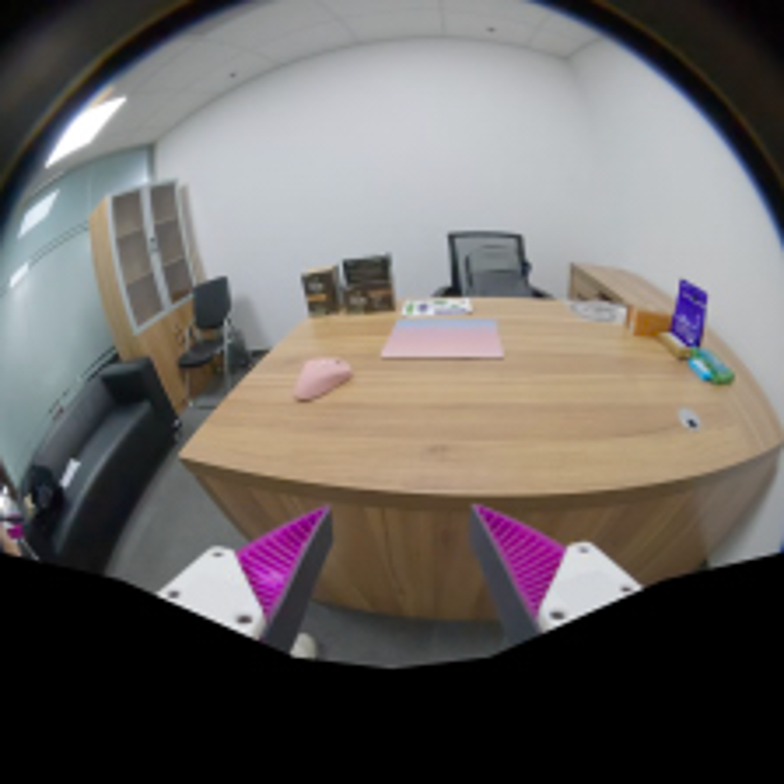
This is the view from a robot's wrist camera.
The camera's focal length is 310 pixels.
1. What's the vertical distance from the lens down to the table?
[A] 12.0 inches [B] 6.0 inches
[A] 12.0 inches
